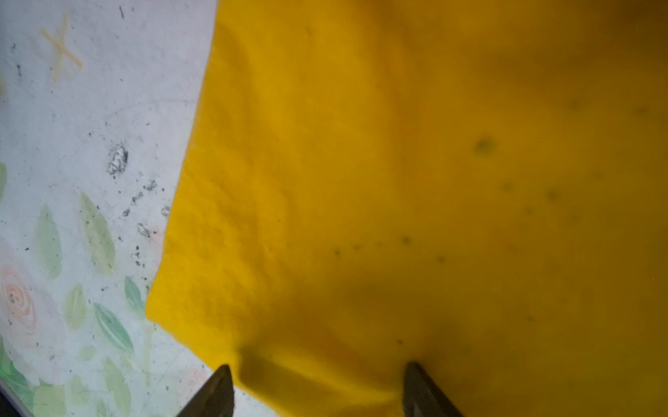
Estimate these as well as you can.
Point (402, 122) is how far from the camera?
~8.0 cm.
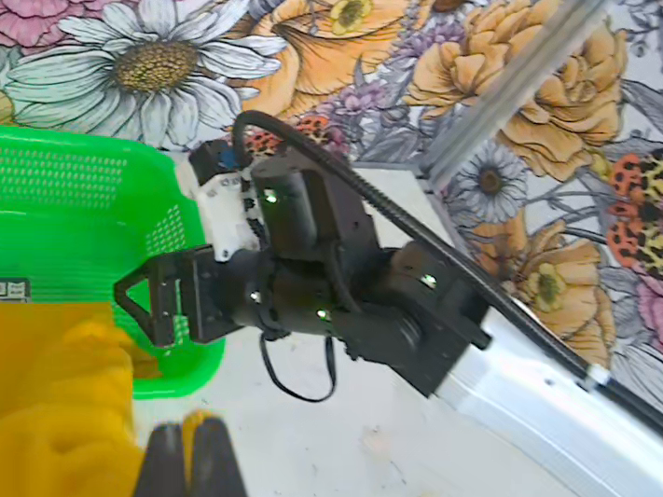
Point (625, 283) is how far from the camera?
~94.8 cm.
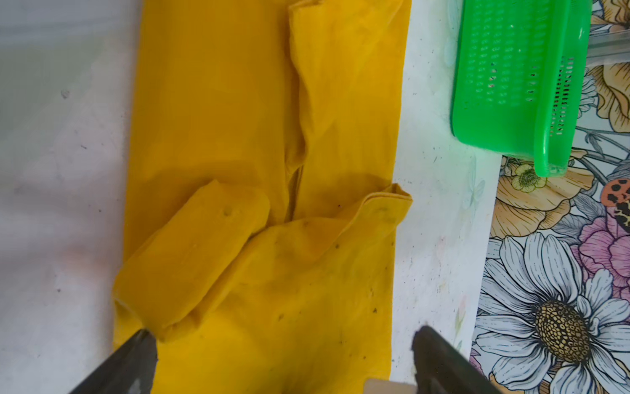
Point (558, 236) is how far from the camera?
~63.5 cm.
